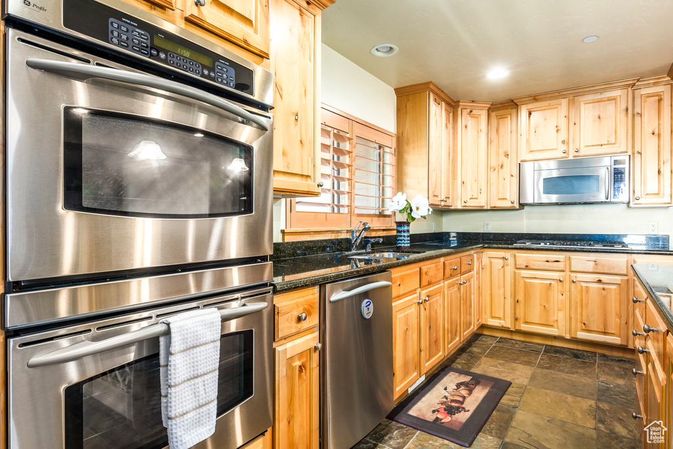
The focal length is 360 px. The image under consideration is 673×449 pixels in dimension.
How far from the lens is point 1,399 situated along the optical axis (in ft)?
2.38

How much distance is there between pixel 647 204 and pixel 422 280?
8.39 ft

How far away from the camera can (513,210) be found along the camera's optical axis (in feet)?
13.6

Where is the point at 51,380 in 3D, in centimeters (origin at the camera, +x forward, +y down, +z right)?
(77, 34, -62)

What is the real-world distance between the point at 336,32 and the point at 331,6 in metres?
0.29

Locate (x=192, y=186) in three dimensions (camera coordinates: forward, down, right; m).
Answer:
(1.03, -0.11, -0.41)

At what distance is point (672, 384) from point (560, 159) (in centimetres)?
312

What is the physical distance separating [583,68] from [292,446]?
3.59 meters

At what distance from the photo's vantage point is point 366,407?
1.79 m

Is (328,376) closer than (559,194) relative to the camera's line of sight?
Yes

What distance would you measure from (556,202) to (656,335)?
271 cm

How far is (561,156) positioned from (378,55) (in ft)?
7.29

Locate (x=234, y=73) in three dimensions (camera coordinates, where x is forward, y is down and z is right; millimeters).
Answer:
(1188, -503, -340)

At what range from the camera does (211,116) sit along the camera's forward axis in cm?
107

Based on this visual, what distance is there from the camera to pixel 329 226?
2.62 metres

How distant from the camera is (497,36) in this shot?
2521 mm

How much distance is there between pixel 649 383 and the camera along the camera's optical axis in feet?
4.72

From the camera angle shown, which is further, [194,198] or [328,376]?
[328,376]

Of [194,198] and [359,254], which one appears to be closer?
[194,198]

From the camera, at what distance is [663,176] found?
10.8 ft

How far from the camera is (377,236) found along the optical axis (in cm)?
311

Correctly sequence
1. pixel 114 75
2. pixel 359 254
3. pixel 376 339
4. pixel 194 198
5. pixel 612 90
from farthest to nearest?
pixel 612 90
pixel 359 254
pixel 376 339
pixel 194 198
pixel 114 75

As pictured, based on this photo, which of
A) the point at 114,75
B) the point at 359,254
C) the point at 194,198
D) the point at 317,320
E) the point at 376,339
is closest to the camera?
the point at 114,75
